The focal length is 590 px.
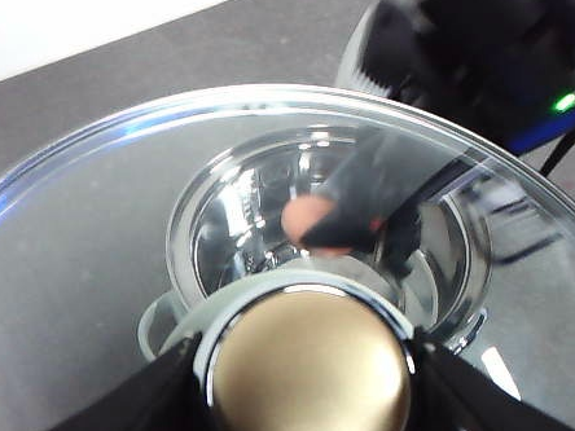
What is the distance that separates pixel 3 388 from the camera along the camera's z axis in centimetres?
51.2

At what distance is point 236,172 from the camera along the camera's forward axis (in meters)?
0.194

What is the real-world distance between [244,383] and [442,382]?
0.117 ft

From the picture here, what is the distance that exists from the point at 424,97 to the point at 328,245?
0.114 metres

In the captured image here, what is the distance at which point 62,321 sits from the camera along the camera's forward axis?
47.7 centimetres

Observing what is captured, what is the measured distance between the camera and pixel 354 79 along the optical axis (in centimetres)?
29.5

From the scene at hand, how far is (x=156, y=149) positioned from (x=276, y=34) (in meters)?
0.683

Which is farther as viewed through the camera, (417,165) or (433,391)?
(417,165)

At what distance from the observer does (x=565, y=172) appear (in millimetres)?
659

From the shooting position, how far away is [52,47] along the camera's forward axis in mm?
764

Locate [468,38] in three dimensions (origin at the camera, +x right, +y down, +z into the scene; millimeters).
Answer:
(82, -81, 269)

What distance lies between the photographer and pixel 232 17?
854mm

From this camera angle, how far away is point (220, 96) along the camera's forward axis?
0.589 ft

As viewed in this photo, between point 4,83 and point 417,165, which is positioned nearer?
point 417,165

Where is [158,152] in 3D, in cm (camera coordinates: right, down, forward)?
(-4.0, -2.0, 18.3)

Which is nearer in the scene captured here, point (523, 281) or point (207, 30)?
point (523, 281)

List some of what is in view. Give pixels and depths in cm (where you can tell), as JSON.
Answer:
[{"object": "lid", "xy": [78, 271]}, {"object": "egg", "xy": [303, 218], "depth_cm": 20.7}]

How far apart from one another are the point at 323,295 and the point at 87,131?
95 mm
